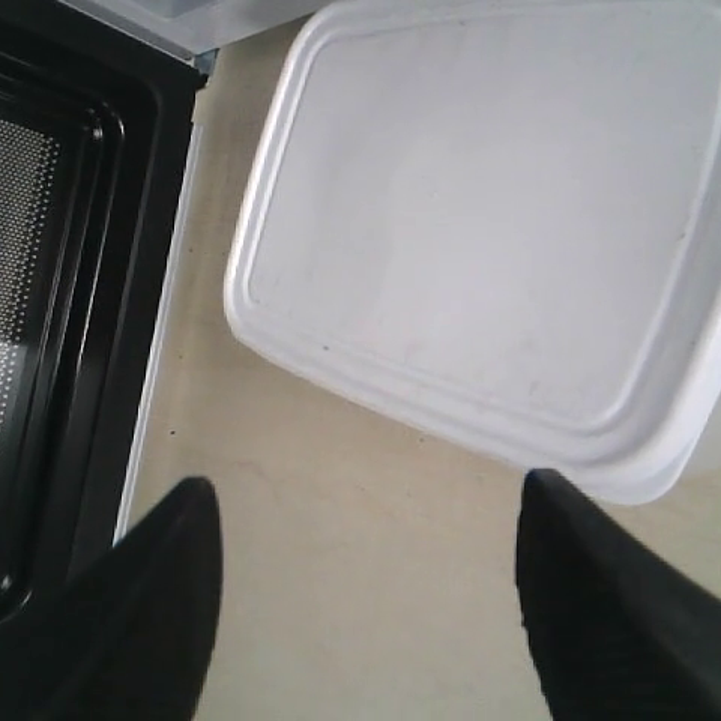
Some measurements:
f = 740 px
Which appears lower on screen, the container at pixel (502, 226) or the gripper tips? the gripper tips
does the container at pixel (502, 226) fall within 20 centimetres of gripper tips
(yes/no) yes
